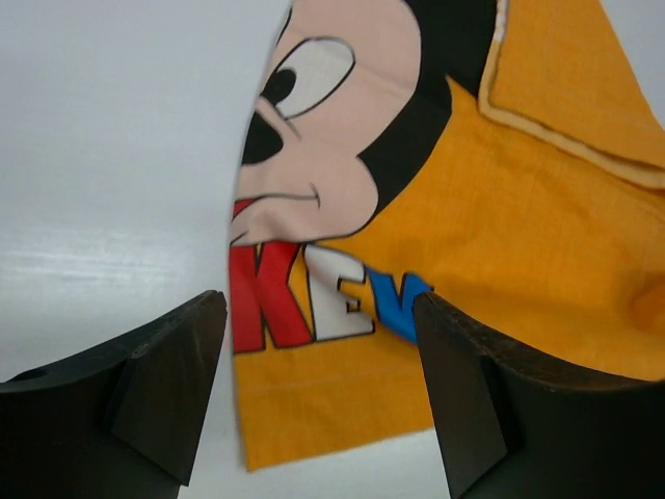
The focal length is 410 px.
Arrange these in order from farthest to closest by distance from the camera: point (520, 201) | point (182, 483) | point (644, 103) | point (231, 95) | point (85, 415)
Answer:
point (644, 103) → point (520, 201) → point (231, 95) → point (182, 483) → point (85, 415)

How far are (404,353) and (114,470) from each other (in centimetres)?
22.2

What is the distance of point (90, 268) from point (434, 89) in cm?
26.5

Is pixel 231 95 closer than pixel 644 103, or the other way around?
pixel 231 95

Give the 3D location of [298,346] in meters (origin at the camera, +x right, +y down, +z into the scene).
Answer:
(-0.023, 0.058, 0.259)

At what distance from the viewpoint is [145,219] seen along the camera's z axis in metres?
0.24

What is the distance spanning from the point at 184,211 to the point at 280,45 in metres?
0.13

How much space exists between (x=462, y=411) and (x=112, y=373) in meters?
0.08

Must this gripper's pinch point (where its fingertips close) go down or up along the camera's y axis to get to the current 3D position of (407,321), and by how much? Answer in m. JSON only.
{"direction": "down", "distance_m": 0.025}

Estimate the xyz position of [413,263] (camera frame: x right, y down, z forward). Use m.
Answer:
(0.055, 0.006, 0.286)

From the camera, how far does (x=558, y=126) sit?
35.0 centimetres

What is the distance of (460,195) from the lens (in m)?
0.31

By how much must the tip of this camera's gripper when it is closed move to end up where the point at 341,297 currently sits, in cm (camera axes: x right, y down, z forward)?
(1.0, 1.2, 12.2)

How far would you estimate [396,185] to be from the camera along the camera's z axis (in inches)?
11.44

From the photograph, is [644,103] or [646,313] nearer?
[646,313]

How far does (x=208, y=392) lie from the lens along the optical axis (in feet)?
0.44

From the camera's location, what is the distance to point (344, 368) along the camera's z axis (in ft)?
0.88

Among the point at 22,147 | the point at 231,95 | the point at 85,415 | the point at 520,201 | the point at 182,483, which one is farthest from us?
the point at 520,201

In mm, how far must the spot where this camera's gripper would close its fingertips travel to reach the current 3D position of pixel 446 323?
53

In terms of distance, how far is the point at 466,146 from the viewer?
1.036 feet

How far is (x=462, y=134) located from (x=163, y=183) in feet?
0.72

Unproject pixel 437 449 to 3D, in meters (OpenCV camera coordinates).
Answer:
(0.072, 0.136, 0.284)

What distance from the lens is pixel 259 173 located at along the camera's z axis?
26.3 cm

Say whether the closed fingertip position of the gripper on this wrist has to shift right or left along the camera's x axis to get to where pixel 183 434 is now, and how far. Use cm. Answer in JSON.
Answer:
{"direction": "left", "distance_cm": 3.6}

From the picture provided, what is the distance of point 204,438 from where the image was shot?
0.775 ft

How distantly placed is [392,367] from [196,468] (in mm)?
135
